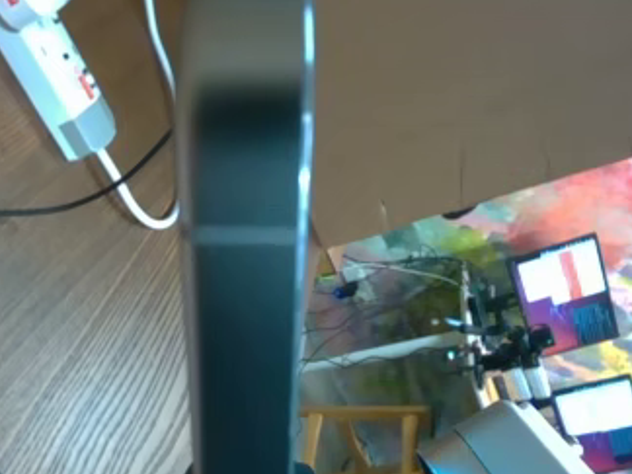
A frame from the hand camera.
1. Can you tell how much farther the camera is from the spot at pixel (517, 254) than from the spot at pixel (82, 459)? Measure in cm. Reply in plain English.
It's 209.5 centimeters deeper.
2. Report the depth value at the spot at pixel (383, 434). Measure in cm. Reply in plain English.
Roughly 205.8 centimeters.
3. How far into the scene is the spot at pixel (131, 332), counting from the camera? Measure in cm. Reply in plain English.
49.5 centimeters.
